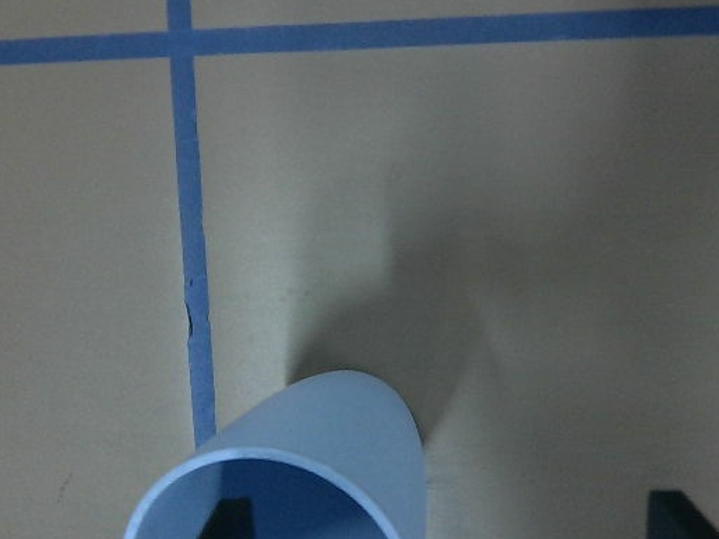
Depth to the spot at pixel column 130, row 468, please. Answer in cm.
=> about 28.6 cm
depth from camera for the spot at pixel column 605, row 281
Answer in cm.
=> about 23.7 cm
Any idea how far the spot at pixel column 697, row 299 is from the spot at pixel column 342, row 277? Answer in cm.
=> about 13.3 cm
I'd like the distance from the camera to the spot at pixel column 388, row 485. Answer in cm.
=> about 16.9 cm
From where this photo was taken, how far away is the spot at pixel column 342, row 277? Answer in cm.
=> about 25.6 cm
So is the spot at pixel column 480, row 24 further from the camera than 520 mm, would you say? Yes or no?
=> no
